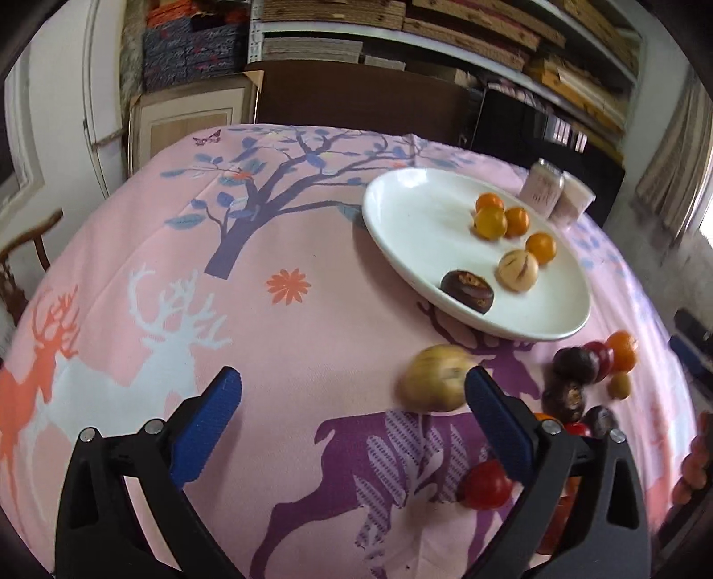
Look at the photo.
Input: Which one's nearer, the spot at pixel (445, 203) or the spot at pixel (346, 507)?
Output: The spot at pixel (346, 507)
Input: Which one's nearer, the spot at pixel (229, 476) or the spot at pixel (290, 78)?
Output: The spot at pixel (229, 476)
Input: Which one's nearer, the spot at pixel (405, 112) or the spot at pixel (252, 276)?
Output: The spot at pixel (252, 276)
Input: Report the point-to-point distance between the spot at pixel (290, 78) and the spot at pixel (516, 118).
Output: 36 inches
